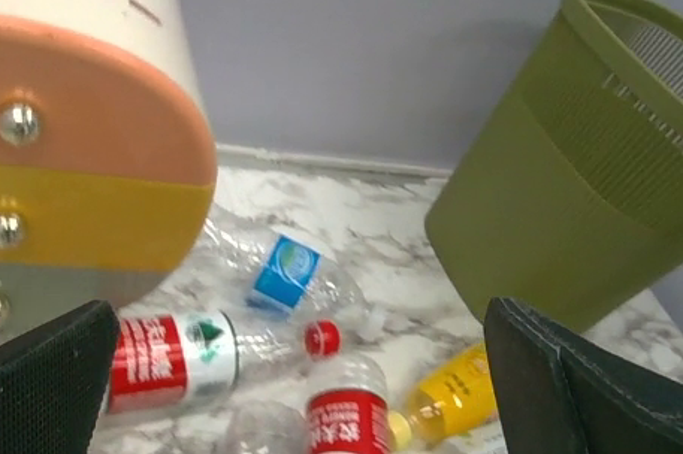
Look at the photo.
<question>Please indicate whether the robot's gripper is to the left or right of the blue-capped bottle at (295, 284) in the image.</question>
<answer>right</answer>
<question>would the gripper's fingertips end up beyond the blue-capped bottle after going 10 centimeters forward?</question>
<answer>no</answer>
